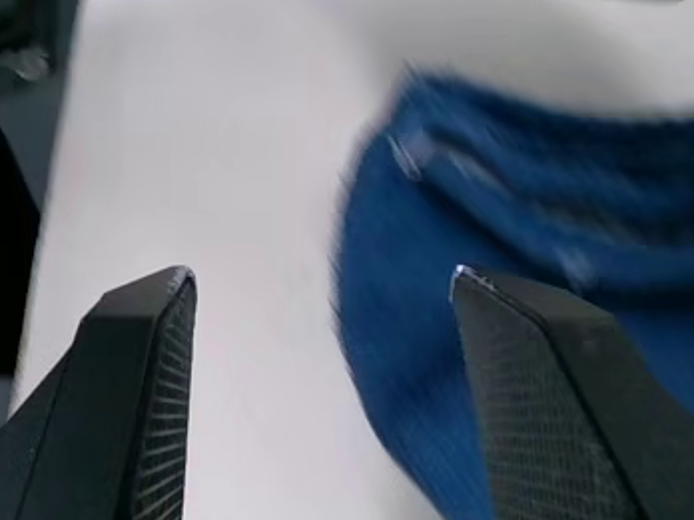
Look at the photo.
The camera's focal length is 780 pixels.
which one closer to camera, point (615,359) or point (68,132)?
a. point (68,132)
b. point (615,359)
b
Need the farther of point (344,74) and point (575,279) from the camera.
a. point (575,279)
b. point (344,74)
b
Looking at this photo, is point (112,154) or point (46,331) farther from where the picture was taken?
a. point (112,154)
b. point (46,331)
a
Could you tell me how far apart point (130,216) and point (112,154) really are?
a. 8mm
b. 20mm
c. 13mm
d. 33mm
d
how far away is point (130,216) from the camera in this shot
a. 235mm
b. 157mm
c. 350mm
a
